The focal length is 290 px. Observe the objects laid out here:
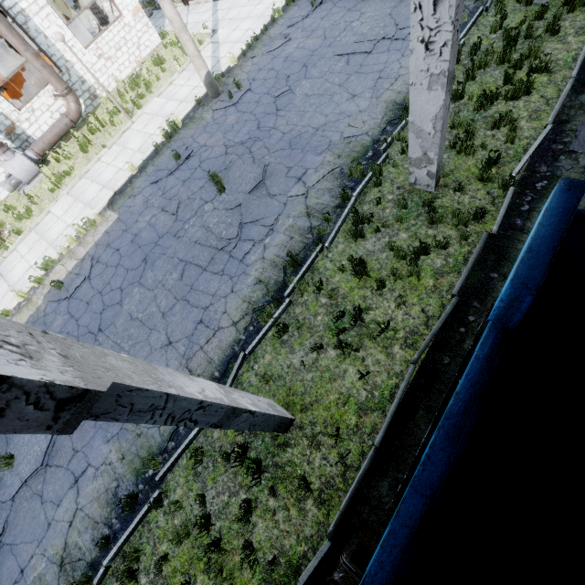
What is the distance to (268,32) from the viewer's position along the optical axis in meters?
12.9

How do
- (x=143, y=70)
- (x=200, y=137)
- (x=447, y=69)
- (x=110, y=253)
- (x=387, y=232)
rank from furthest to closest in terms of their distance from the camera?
(x=143, y=70) > (x=200, y=137) > (x=110, y=253) > (x=387, y=232) > (x=447, y=69)

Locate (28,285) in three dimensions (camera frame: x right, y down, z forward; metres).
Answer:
(-9.20, -0.24, 10.20)

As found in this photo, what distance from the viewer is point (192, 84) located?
13133 millimetres

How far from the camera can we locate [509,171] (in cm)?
622

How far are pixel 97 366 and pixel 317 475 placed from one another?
4.25m

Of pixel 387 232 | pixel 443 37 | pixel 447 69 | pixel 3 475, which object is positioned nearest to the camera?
pixel 443 37

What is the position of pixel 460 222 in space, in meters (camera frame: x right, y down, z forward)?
(3.42, -1.43, 5.96)

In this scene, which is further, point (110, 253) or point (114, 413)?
point (110, 253)

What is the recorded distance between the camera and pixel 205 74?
1109cm

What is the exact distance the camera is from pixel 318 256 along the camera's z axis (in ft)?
22.6

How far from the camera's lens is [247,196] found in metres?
8.52

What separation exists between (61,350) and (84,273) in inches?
365

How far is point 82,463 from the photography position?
6.54 meters

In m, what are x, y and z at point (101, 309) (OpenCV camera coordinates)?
(-5.58, 0.50, 8.57)

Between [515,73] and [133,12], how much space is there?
18.8 meters

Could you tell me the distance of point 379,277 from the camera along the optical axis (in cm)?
586

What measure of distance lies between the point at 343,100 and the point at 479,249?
6.59 meters

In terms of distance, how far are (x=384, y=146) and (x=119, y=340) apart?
339 inches

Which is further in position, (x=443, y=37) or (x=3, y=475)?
(x=3, y=475)

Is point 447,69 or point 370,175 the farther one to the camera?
point 370,175

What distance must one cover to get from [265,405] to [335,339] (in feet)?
6.32

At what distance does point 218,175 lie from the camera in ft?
30.1
